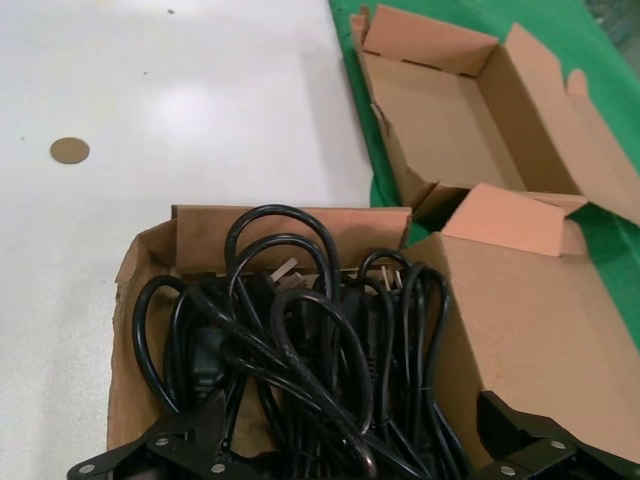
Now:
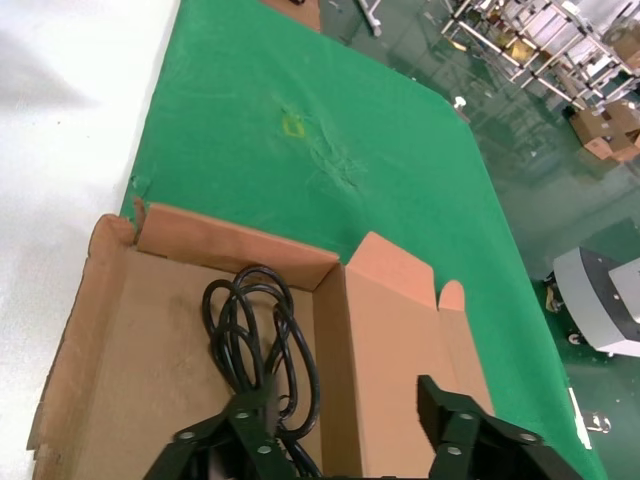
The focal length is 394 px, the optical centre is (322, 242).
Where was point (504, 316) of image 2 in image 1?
[622, 100]
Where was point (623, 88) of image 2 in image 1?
out of view
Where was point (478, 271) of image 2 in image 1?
[592, 70]
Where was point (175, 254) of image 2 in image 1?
[386, 51]
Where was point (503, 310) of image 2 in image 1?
[620, 96]
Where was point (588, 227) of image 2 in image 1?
out of view
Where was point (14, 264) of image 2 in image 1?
[299, 62]
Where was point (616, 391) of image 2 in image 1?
out of view
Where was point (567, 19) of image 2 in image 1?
out of view
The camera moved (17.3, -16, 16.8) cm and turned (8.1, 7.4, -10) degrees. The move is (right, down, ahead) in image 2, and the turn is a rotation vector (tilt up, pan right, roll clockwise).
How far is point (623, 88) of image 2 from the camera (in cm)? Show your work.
In image 1: out of view, so can't triangulate
Depth by eye ~ 423.5 cm
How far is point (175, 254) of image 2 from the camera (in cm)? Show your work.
In image 1: (386, 51)
Lens distortion: small
With the camera's turn undone = (386, 51) rotated by (-8.1, -7.4, 10) degrees = (358, 127)
Shift in x = 358 - 175 = 183 px
Pixels from centre = 358 - 322 = 36 px
Depth = (focal length * move right - pixels from centre * move ahead) / shift = (394 * 17.3 - 36 * 16.8) / 183 = (6816.2 - 604.8) / 183 = 6211.4 / 183 = 33.9 cm
